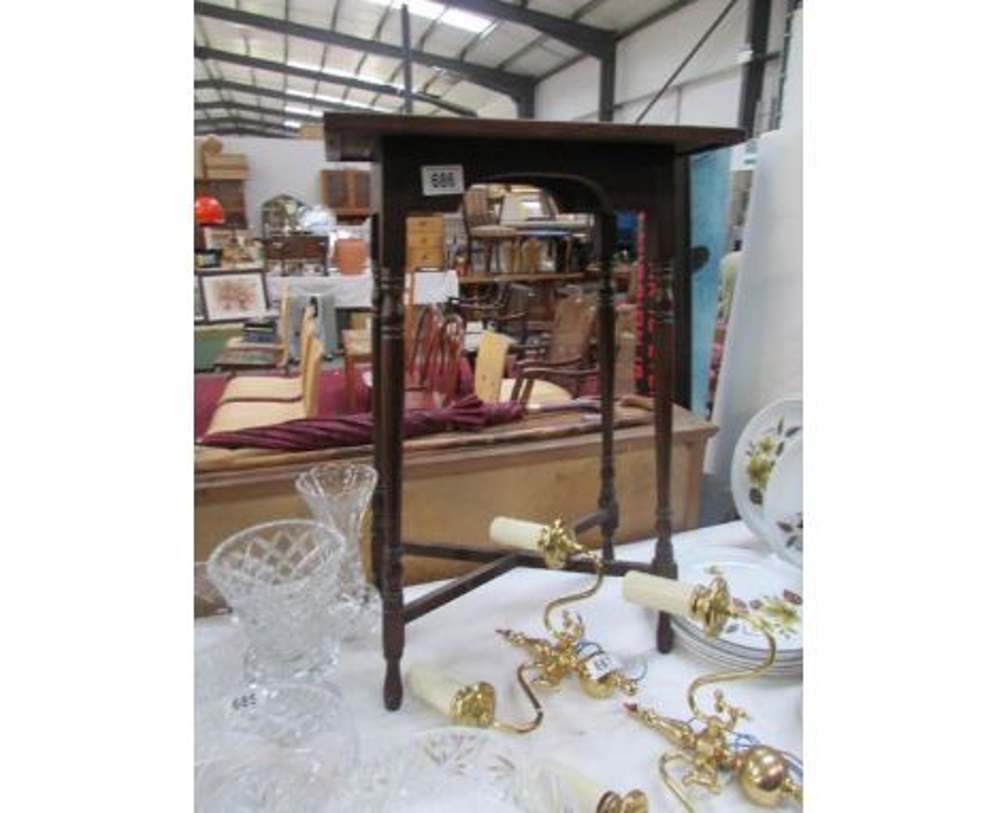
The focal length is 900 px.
Any idea how wide the white candle tube at (659, 592) is (millimeters)?
Answer:
33 millimeters
Tell me how far into the scene the crystal vase at (346, 518) sits, measured from the camera. Measure in millimeters.
Answer:
1138 millimeters
The crystal vase at (346, 518) — real length (millimeters)?
Answer:
220 millimeters
